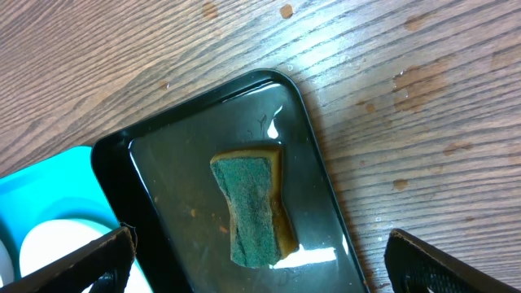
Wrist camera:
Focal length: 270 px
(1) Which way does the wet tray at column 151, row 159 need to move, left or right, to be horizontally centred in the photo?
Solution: right
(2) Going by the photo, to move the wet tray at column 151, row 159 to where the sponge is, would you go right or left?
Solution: right
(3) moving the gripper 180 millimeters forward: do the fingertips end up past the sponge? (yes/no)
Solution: yes
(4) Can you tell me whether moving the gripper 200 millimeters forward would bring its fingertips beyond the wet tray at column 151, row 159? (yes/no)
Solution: yes
